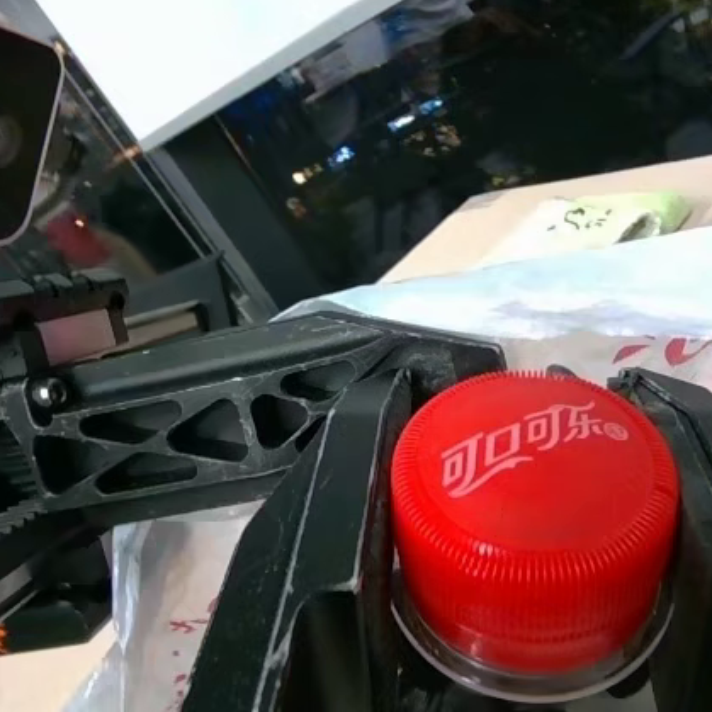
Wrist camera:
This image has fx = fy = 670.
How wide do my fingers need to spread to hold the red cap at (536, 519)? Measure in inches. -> 1.1 inches
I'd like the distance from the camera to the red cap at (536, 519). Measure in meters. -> 0.063 meters
